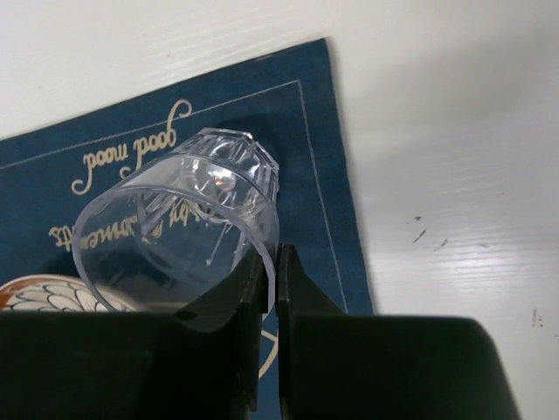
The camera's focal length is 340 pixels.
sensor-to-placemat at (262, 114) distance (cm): 20
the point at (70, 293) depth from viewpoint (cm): 27
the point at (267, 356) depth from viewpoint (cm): 26
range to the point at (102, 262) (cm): 15
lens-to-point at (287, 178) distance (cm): 21
